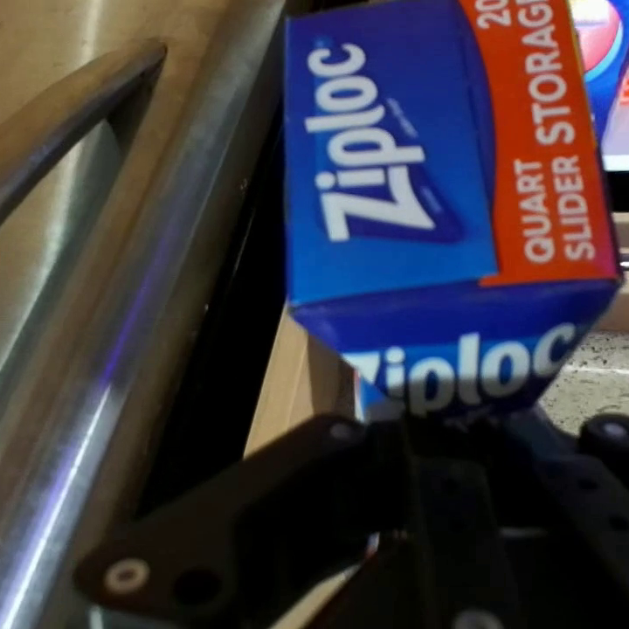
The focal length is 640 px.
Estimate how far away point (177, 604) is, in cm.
8.6
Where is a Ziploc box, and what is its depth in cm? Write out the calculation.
Location: (453, 260)
Edges: (287, 211), (606, 206)
Apparent span = sqrt((606 - 287)^2 + (211 - 206)^2) = 319 px
True span ≈ 4.8 cm
Depth = focal length * true span / apparent span = 640 * 4.8 / 319 = 9.6 cm
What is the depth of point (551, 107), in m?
0.10
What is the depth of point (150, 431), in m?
0.30
